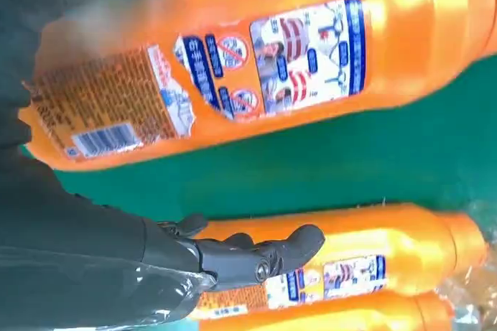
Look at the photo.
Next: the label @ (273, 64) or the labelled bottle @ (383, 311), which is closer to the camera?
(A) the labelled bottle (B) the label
(B)
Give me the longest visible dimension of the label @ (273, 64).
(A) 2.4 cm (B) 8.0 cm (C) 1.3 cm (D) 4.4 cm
(B)
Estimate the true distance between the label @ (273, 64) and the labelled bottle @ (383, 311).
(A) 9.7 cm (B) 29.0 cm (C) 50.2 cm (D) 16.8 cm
(B)
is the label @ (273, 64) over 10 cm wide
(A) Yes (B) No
(B)
